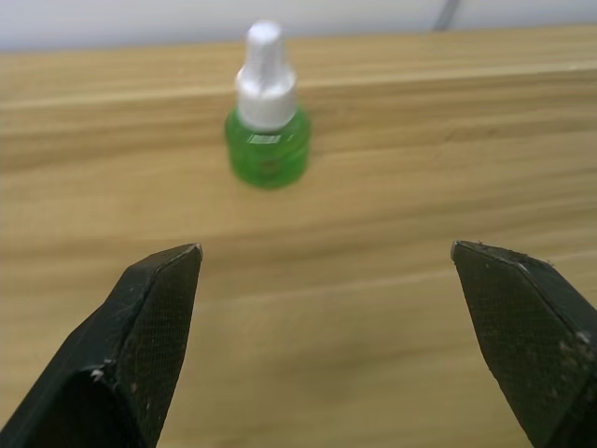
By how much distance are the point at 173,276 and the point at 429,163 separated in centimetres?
18.8

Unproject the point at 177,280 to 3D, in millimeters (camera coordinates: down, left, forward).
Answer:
(13, 27, 82)

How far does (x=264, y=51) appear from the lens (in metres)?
0.148

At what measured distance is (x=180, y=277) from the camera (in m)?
0.085

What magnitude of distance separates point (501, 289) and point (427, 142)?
174 mm

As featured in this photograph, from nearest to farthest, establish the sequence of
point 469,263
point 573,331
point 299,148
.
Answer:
point 573,331, point 469,263, point 299,148

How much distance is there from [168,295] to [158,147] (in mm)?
167

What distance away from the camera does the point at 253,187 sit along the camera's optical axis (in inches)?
8.20

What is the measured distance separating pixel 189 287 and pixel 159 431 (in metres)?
0.032

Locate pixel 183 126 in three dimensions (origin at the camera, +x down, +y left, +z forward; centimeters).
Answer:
(-6.0, 7.2, 23.0)

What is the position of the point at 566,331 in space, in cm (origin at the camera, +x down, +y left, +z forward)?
(1.8, -4.5, 6.1)

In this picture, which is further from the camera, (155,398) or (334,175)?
(334,175)

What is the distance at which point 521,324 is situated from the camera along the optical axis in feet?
0.235

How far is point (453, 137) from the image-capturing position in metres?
0.238

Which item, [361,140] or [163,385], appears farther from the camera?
[361,140]

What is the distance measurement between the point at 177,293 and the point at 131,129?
18.1cm

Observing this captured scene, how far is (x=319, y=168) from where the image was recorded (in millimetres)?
221

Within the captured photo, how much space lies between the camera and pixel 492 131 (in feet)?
0.798

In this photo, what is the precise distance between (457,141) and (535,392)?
19.8cm

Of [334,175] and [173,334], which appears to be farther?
[334,175]

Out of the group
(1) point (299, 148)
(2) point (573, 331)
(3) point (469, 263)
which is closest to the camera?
(2) point (573, 331)

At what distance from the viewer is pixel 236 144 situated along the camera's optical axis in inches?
7.26

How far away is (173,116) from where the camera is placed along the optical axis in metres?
0.234
